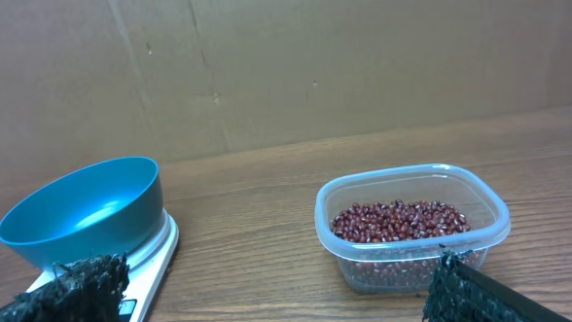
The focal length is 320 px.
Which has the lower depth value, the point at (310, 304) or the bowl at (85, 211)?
the point at (310, 304)
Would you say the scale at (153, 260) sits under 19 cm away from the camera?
no
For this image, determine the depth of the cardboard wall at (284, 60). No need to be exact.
roughly 57 cm
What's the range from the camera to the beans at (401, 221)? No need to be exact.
roughly 31 cm
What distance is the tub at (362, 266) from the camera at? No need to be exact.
roughly 26 cm
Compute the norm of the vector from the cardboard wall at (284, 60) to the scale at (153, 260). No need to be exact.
roughly 39 cm
